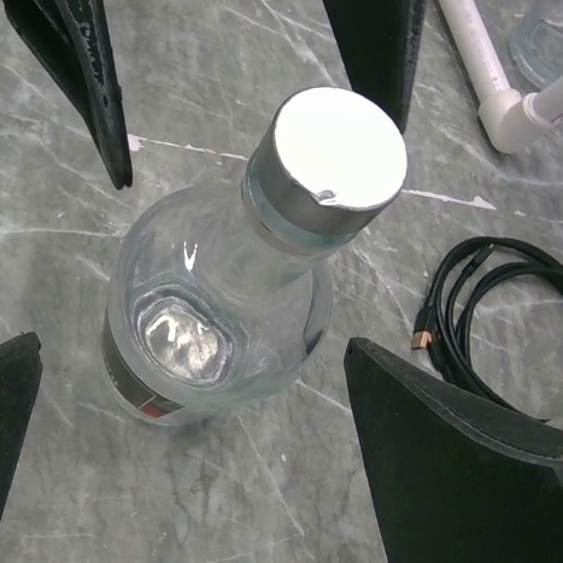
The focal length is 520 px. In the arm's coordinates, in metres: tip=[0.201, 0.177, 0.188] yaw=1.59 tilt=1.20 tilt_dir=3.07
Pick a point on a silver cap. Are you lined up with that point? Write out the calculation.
Silver cap: at (329, 156)
Spot straight below the gripper: (168, 373)
Error right in the image ≈ 0.021 m
Error up in the image ≈ 0.034 m
Image right, in the arm's axes = (cos(yaw), sin(yaw)) = (cos(1.59), sin(1.59)) = (-0.019, 1.000)
Image up, in the arm's axes = (-sin(yaw), cos(yaw)) = (-1.000, -0.019)
Move = error right * image right + error up * image up = 0.021 * (-0.019, 1.000) + 0.034 * (-1.000, -0.019) = (-0.034, 0.020) m
New position = tip + move = (0.201, 0.177) + (-0.034, 0.020) = (0.167, 0.197) m
Length of the move = sqrt((-0.034)^2 + 0.020^2) = 0.039 m
Lined up (within 0.02 m)? 0.039 >= 0.02, so no
